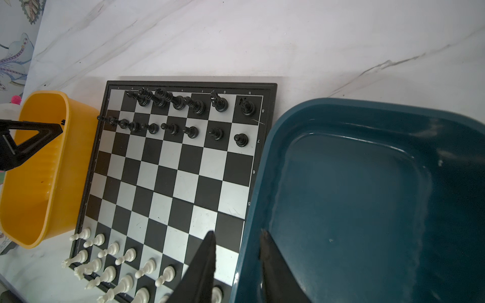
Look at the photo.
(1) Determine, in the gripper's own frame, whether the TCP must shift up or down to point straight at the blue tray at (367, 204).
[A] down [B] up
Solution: A
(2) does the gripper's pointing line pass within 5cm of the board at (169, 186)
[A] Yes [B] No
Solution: B
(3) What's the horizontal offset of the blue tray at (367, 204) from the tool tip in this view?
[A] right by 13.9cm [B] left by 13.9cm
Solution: A
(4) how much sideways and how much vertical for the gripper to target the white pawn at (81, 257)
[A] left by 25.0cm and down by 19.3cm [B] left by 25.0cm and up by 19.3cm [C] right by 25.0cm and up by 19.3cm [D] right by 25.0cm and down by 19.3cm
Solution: A
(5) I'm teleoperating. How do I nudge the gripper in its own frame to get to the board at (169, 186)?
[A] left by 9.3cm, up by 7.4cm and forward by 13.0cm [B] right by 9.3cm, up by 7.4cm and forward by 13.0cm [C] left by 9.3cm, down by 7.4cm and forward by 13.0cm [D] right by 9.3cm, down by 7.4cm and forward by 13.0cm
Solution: C
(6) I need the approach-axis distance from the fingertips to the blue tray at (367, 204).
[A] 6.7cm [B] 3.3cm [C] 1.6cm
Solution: A
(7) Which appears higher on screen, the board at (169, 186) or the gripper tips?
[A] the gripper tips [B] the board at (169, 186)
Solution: B
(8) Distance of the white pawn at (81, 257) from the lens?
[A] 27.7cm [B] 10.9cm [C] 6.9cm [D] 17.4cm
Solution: A
